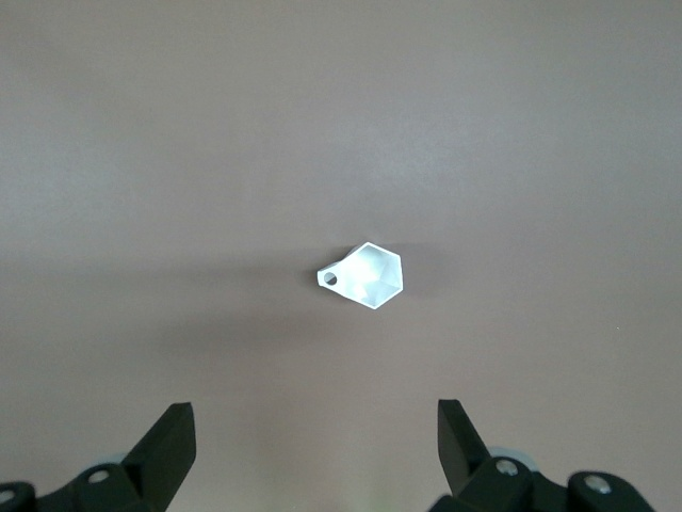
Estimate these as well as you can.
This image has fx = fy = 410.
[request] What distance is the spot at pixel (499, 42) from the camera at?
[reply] 58.0 cm, roughly.
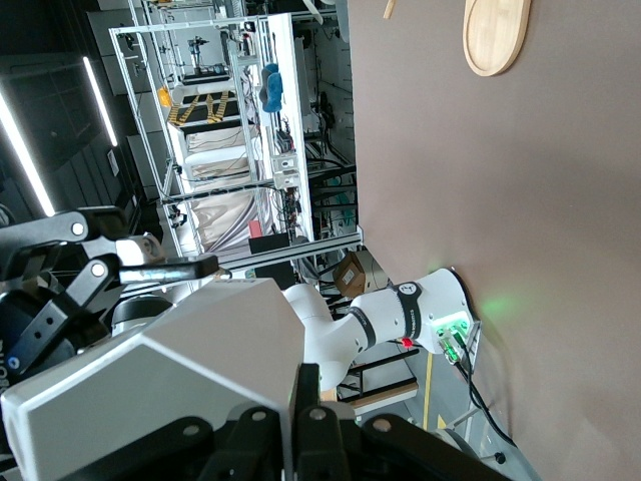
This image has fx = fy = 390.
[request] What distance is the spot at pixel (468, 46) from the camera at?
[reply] 64.8 cm, roughly.
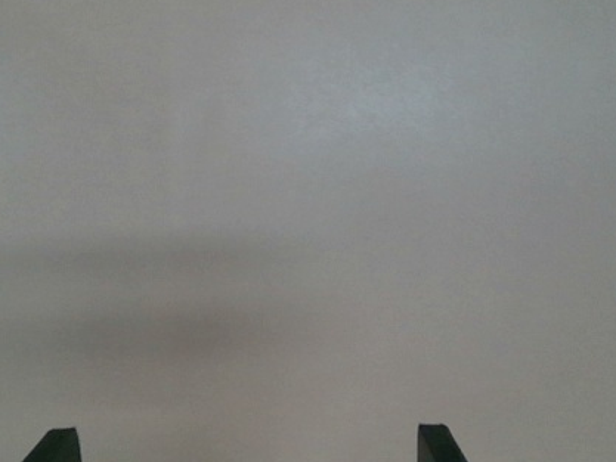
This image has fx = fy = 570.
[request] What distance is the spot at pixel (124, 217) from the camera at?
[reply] 62.9 cm, roughly.
